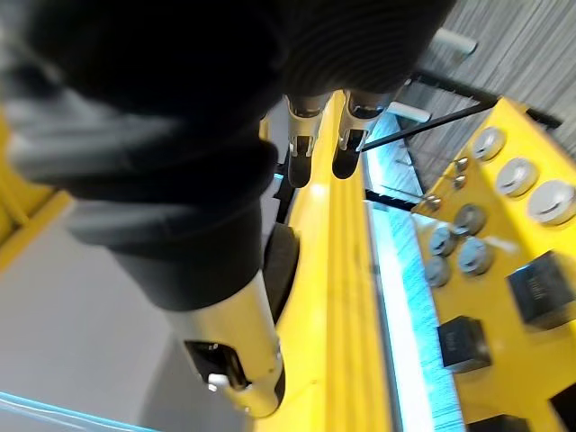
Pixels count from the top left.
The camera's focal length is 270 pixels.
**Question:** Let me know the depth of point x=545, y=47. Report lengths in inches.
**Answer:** 32.1

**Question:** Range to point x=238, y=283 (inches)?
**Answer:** 3.3

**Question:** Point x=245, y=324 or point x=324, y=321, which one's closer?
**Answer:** point x=245, y=324

